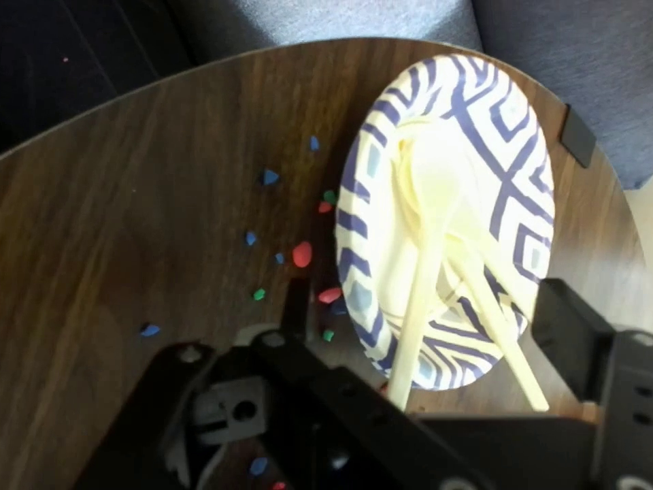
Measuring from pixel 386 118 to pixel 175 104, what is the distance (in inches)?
2.99

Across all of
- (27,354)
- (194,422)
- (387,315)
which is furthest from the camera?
(387,315)

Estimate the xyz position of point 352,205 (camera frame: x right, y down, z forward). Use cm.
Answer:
(0.9, -1.4, 17.9)

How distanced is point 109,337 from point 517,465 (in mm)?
140

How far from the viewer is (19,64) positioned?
0.987 metres

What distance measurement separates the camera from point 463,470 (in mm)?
71

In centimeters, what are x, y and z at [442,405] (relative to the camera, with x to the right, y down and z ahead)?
(6.9, 9.5, 29.5)

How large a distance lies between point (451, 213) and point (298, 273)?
0.079m

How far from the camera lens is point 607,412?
0.087 m

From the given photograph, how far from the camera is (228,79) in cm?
18.7

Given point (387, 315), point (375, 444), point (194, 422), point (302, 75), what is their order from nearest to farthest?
point (375, 444), point (194, 422), point (302, 75), point (387, 315)

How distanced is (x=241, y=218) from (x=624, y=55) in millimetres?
1191

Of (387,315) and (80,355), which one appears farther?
(387,315)

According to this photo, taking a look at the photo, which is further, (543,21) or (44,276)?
(543,21)

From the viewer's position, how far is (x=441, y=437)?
87 millimetres

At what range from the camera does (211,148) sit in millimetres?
187

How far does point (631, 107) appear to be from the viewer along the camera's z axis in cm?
116.0

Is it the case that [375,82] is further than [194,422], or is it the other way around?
[375,82]

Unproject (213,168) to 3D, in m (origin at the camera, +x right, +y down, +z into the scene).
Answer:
(-0.042, -0.029, 0.188)

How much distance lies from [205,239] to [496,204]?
160mm

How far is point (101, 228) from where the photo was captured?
166 millimetres

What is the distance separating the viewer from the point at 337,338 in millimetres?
236

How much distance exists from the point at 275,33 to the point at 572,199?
697 mm
